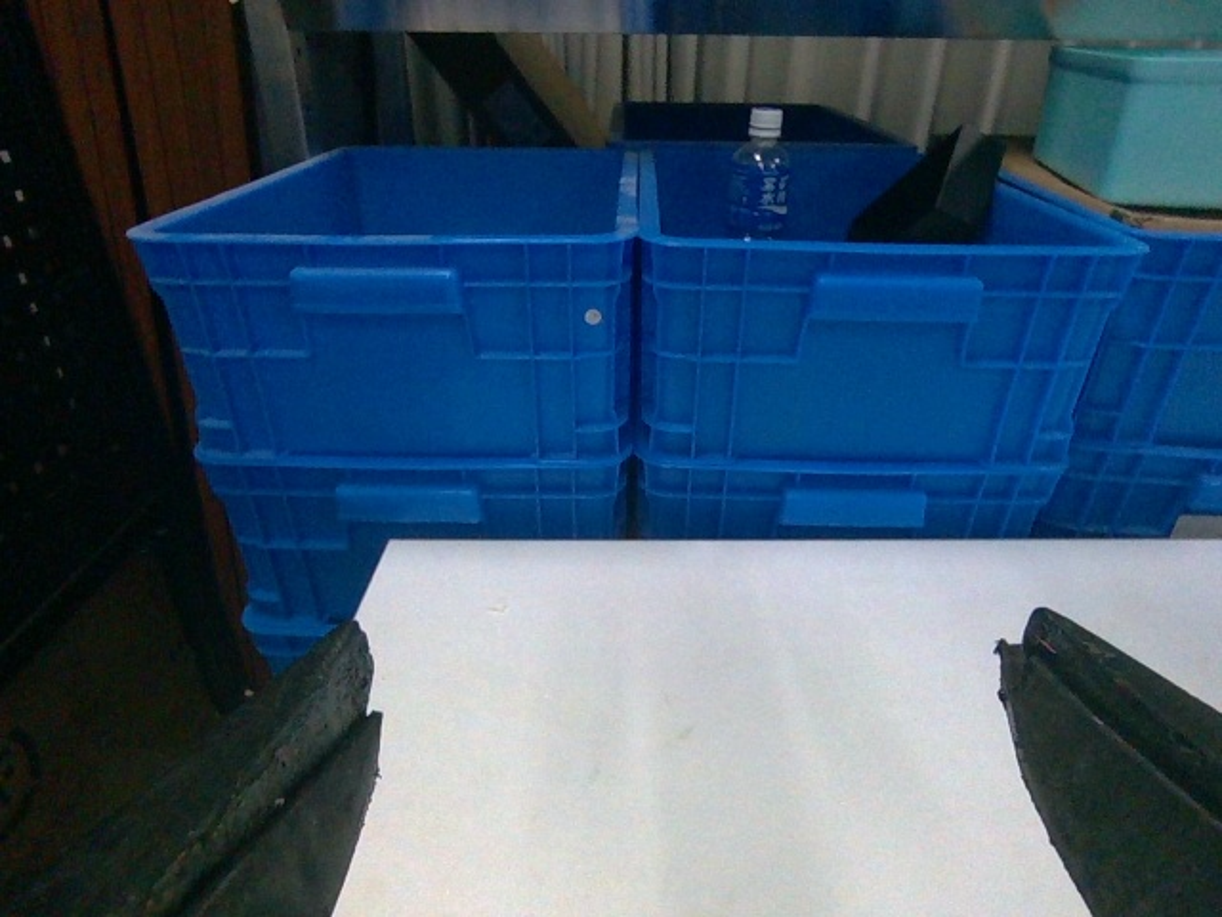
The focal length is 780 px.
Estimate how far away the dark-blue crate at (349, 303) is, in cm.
49.1
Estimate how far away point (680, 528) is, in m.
0.582
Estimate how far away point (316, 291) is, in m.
0.463
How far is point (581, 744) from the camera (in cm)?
40.0
